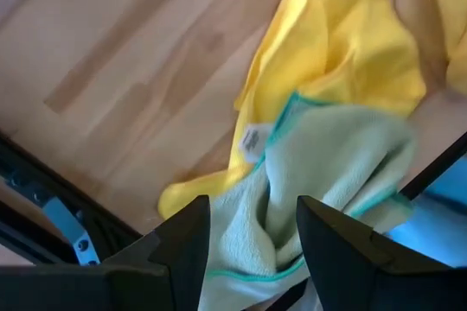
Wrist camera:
Left of the end effector or right of it, where's the towel near (336, 156)?
=> Right.
Still short of the towel near (336, 156) after the jaws advance 7 in straight ahead?
=> Nope.
